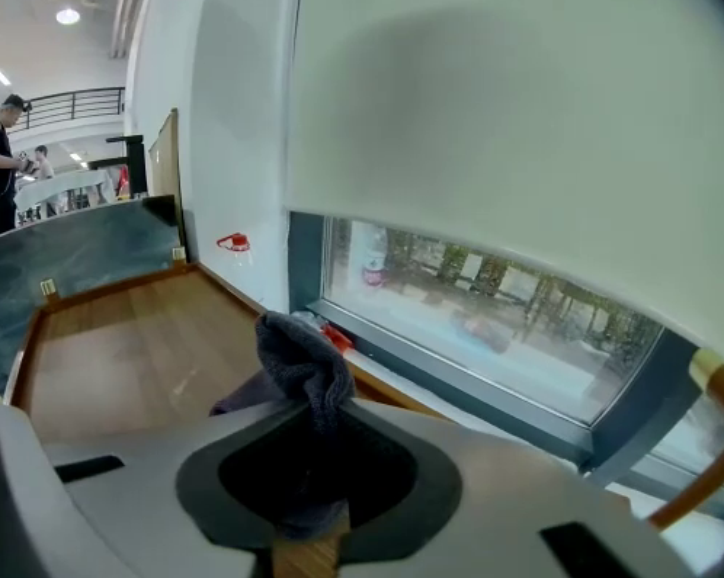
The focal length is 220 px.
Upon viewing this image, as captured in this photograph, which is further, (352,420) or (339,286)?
(339,286)

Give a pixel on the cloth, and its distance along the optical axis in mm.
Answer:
(301, 357), 108 mm

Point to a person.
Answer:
(0, 163)

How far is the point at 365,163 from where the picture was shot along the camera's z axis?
35.1cm

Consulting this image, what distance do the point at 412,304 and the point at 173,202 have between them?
78.1 cm

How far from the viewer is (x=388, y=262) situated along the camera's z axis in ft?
2.856

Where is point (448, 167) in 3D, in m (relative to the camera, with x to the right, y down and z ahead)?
(0.124, -0.169, 0.283)

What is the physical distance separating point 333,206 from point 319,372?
37.6cm

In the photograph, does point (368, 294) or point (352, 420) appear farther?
point (368, 294)

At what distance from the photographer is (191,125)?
0.283 meters

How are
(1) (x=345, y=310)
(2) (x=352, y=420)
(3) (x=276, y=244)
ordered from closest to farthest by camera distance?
(2) (x=352, y=420) < (3) (x=276, y=244) < (1) (x=345, y=310)

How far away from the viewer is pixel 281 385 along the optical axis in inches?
3.99

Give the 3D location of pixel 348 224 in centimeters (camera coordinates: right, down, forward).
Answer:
(-4.4, -22.1, 73.1)

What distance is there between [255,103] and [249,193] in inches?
8.18

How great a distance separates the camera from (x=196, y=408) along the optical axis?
12.7 cm

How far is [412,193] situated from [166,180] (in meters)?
0.595

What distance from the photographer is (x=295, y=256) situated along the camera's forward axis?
1.938 feet

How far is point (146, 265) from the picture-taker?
11.70 inches

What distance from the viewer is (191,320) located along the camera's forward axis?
217 mm
